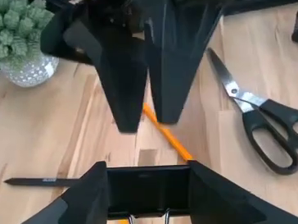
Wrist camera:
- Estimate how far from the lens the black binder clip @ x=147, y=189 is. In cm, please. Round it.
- Roughly 10 centimeters.
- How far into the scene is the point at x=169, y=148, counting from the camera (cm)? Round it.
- I'd say 30 centimeters.
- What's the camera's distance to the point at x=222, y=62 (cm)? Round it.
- The camera is 35 centimeters from the point at x=222, y=62.
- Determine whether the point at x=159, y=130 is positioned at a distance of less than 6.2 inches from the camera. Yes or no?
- No.
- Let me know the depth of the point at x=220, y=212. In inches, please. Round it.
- It's about 3 inches away.
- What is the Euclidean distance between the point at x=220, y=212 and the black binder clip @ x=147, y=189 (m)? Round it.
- 0.04 meters
